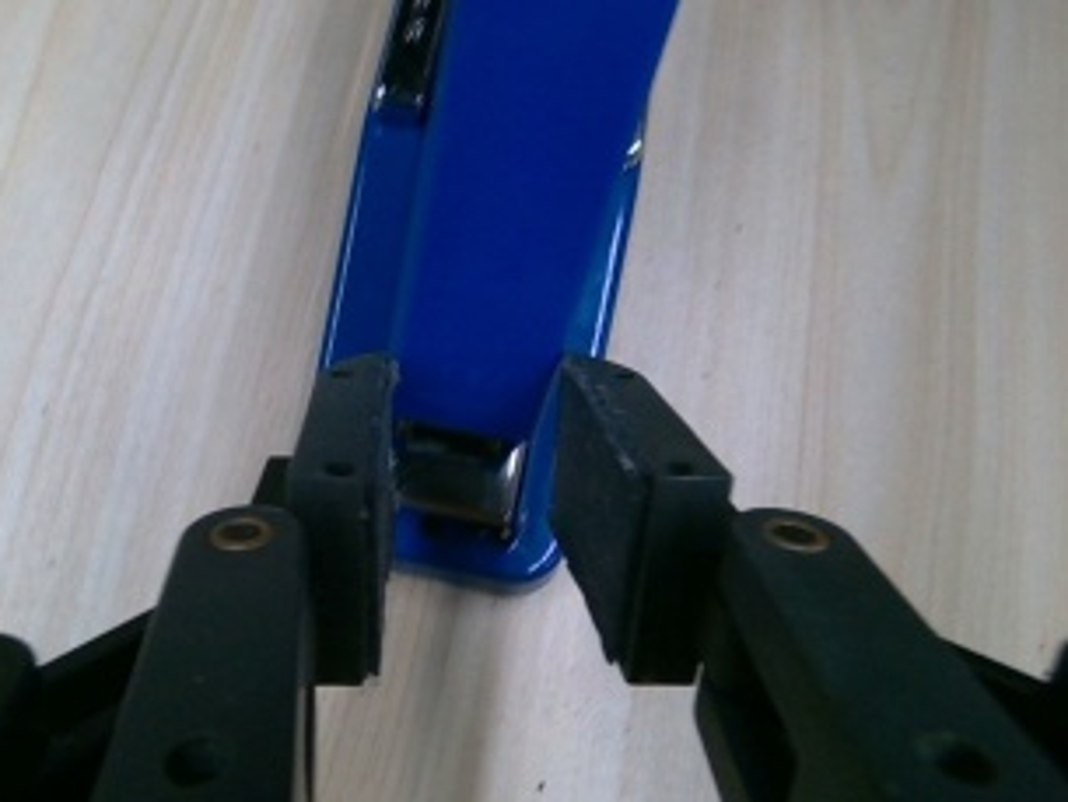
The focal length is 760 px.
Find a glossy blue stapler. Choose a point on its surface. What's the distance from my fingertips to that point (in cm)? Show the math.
Where the fingertips would meet: pixel (491, 434), depth ≈ 11.2 cm
Glossy blue stapler: pixel (498, 159), depth ≈ 8.6 cm
Forward = object depth − fingertip depth = 8.6 − 11.2 = -2.6 cm
Right of the fingertips ≈ -0.1 cm
Down from the fingertips ≈ -3.2 cm
Straight-line distance = √(forward² + right² + down²) = √((-2.6)² + (-0.1)² + (-3.2)²) = 4.1 cm
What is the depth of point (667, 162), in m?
0.17
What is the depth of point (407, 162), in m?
0.15
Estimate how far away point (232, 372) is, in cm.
14.6
